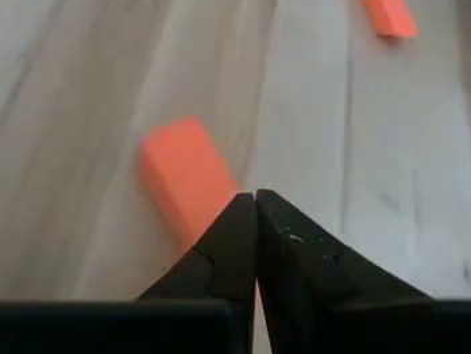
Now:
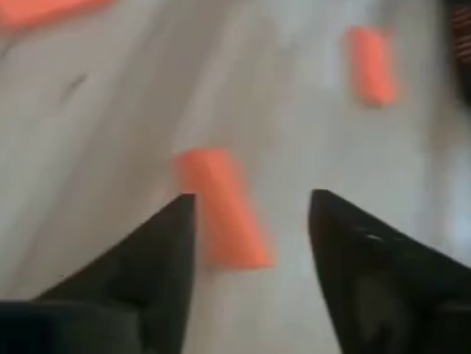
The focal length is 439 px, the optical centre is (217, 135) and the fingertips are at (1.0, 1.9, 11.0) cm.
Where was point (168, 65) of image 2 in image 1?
[99, 24]
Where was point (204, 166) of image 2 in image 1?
[166, 152]
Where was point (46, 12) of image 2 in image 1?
out of view
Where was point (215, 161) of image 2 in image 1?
[182, 141]
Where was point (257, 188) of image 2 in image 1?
[252, 169]
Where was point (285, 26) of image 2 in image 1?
out of view
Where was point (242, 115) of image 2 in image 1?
[218, 77]
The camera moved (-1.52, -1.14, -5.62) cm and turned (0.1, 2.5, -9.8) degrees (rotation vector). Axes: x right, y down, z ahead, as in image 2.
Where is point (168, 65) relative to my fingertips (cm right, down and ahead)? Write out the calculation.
Same point in image 1: (99, 24)
Lens distortion: small
With the camera's turn undone = (99, 24) rotated by (-0.1, -2.5, 9.8) degrees = (99, 3)
Shift in x = 99 − 168 = -69 px
Pixels from centre = 99 − 217 = -118 px
Depth = (focal length × move right − pixels from centre × move ahead) ÷ shift = (439 × (-1.52) − (-118) × (-5.62)) ÷ (-69) = (-667.28 − 663.16) ÷ (-69) = -1330.44 ÷ (-69) = 19.3 cm
Right of the camera = (x − centre x) × depth ÷ focal length = (168 − 217) × 19.3 ÷ 439 = -2.2 cm
Down from the camera = (y − centre y) × depth ÷ focal length = (65 − 135) × 19.3 ÷ 439 = -3.1 cm
Offset = (right, down, depth) − fingertips = (-2.2, -3.1, 19.3) − (1.0, 1.9, 11.0) = (-3.2, -5.0, 8.3) cm
Between the fingers? no
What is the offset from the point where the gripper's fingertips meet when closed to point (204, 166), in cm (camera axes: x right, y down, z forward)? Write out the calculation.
Same point in image 1: (166, 152)
Lens distortion: small
With the camera's turn undone = (166, 152) rotated by (-0.1, -2.5, 9.8) degrees = (144, 142)
Shift in x = 144 − 204 = -60 px
Pixels from centre = 144 − 217 = -73 px
Depth = (focal length × move right − pixels from centre × move ahead) ÷ shift = (439 × (-1.52) − (-73) × (-5.62)) ÷ (-60) = (-667.28 − 410.26) ÷ (-60) = -1077.54 ÷ (-60) = 18.0 cm
Right of the camera = (x − centre x) × depth ÷ focal length = (204 − 217) × 18.0 ÷ 439 = -0.5 cm
Down from the camera = (y − centre y) × depth ÷ focal length = (166 − 135) × 18.0 ÷ 439 = 1.3 cm
Offset = (right, down, depth) − fingertips = (-0.5, 1.3, 18.0) − (1.0, 1.9, 11.0) = (-1.5, -0.6, 7.0) cm
Between the fingers? no
